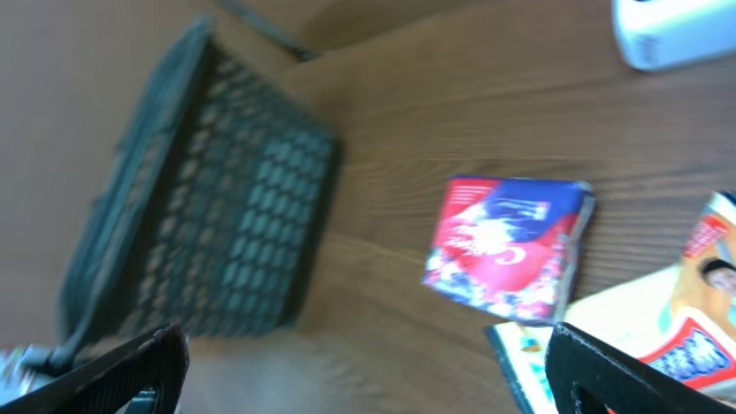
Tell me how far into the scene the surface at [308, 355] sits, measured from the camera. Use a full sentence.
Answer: The camera is separated from the surface at [308, 355] by 530 millimeters.
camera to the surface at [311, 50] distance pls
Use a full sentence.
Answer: Relative to the camera, the surface at [311, 50] sits at a depth of 839 millimeters.
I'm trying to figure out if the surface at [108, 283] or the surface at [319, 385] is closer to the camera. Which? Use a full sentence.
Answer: In this photo, of the surface at [108, 283] and the surface at [319, 385], the one closer to the camera is the surface at [108, 283].
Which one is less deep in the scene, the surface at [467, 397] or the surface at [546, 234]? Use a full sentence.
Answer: Weighing the surface at [467, 397] against the surface at [546, 234] for camera distance, the nearer is the surface at [546, 234].
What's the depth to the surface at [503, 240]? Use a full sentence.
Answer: By my estimate, the surface at [503, 240] is 313 millimeters from the camera.
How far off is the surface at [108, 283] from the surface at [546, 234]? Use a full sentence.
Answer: The surface at [108, 283] lies at a distance from the surface at [546, 234] of about 417 millimeters.
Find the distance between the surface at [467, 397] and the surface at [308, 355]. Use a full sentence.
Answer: The estimated distance from the surface at [308, 355] to the surface at [467, 397] is 252 millimeters.
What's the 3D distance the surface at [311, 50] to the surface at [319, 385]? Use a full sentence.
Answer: The distance of the surface at [311, 50] from the surface at [319, 385] is about 686 millimeters.
